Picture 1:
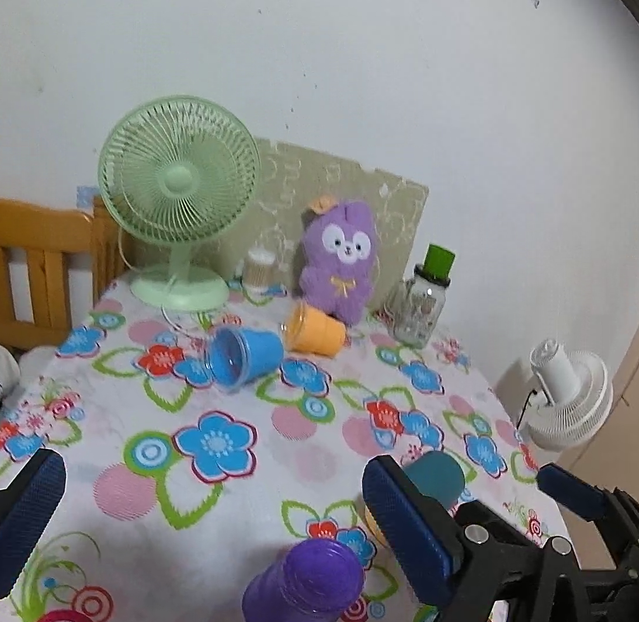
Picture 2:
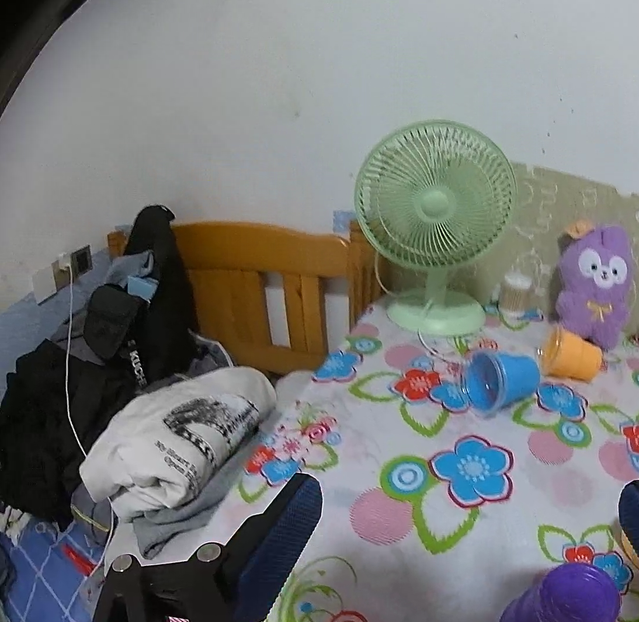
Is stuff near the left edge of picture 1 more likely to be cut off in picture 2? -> No
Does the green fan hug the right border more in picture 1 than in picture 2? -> No
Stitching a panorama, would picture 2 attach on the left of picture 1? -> Yes
